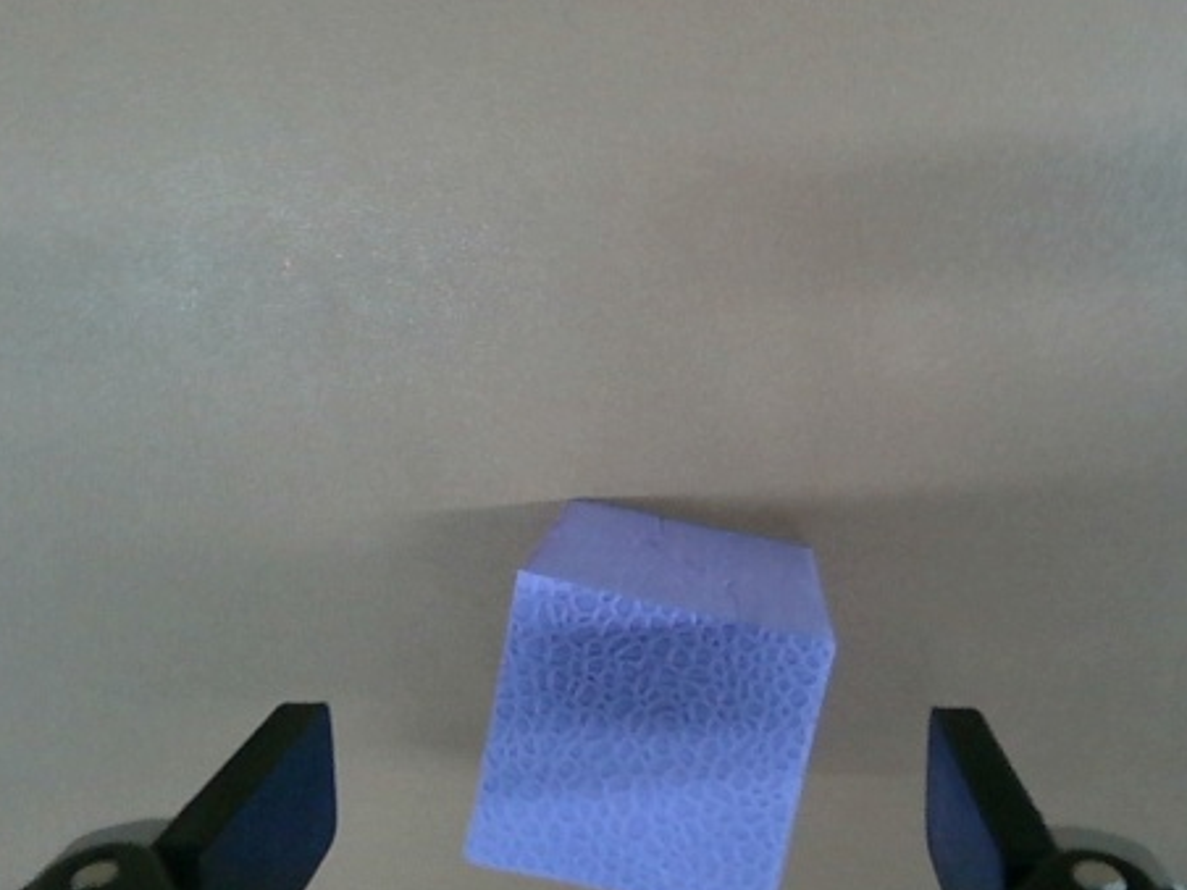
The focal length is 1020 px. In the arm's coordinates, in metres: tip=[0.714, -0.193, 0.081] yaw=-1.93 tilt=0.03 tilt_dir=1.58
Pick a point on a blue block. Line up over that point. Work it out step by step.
Blue block: at (670, 647)
Where the gripper would land: (642, 698)
Gap right in the image ≈ 0.006 m
Gap up in the image ≈ 0.010 m
Image right, in the arm's axes = (cos(yaw), sin(yaw)) = (cos(-1.93), sin(-1.93)) = (-0.352, -0.936)
Image up, in the arm's axes = (-sin(yaw), cos(yaw)) = (0.936, -0.352)
Move = gap right · image right + gap up · image up = 0.006 · (-0.352, -0.936) + 0.010 · (0.936, -0.352) = (0.007, -0.009) m
Goal = tip + move = (0.714, -0.193) + (0.007, -0.009) = (0.721, -0.202) m
Length of the move = √(0.007² + (-0.009)²) = 0.011 m
Lined up before moving (within 0.02 m)? 0.011 < 0.02, so yes
